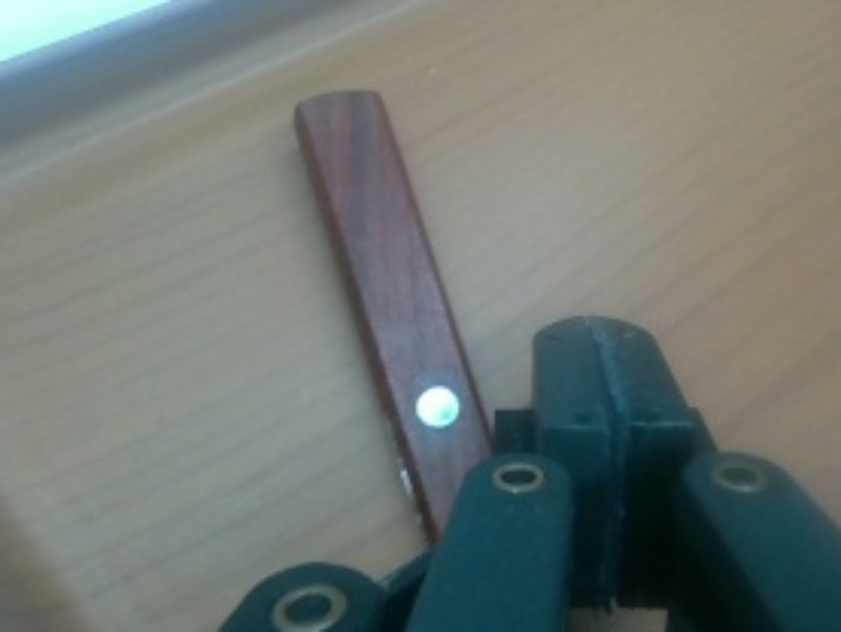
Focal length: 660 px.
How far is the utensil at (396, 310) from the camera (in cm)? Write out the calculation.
True size ≈ 1.3 cm
Endpoints: (359, 323), (445, 295)
Apparent size = sqrt((445 - 359)^2 + (323 - 295)^2) = 90 px
Distance from the camera = focal length * true size / apparent size = 660 * 1.3 / 90 = 9.5 cm
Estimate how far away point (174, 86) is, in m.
0.122
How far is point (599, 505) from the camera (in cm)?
8.2
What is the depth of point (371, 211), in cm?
10.0
